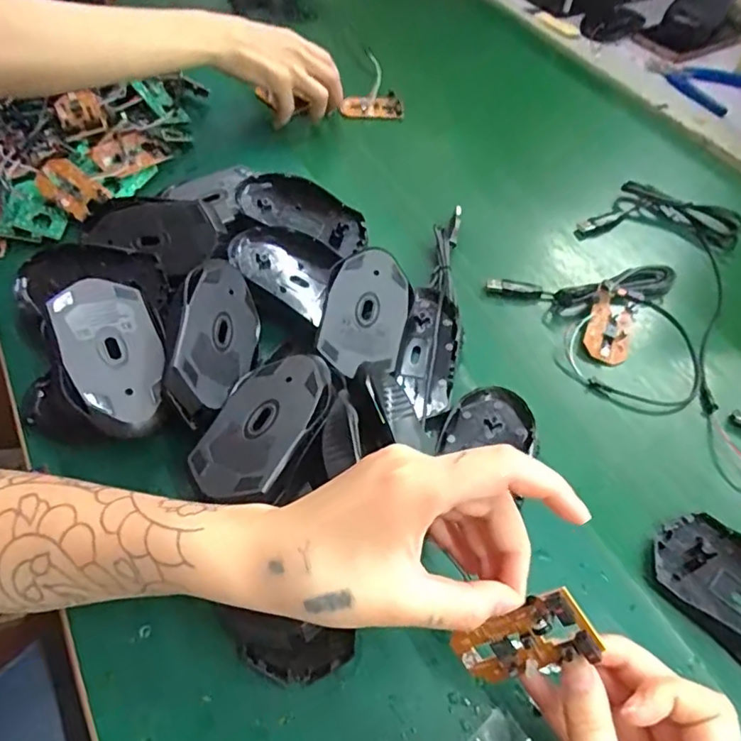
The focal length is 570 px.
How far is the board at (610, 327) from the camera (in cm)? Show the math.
Edges: (611, 293), (592, 359)
Physical size: about 5.4 cm
Size in pixels = sqrt((611 - 592)^2 + (359 - 293)^2) = 69 px
Distance from the camera = focal length * physical size / size in pixels = 570 * 5.4 / 69 = 44.6 cm
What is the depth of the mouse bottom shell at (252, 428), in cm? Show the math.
Edges: (304, 354), (219, 502)
Physical size: about 10.5 cm
Size in pixels = sqrt((304 - 219)^2 + (502 - 354)^2) = 171 px
Distance from the camera = focal length * physical size / size in pixels = 570 * 10.5 / 171 = 35.0 cm
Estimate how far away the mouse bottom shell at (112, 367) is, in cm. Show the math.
Edges: (79, 280), (144, 435)
Physical size: about 10.7 cm
Size in pixels = sqrt((144 - 79)^2 + (435 - 280)^2) = 168 px
Distance from the camera = focal length * physical size / size in pixels = 570 * 10.7 / 168 = 36.3 cm
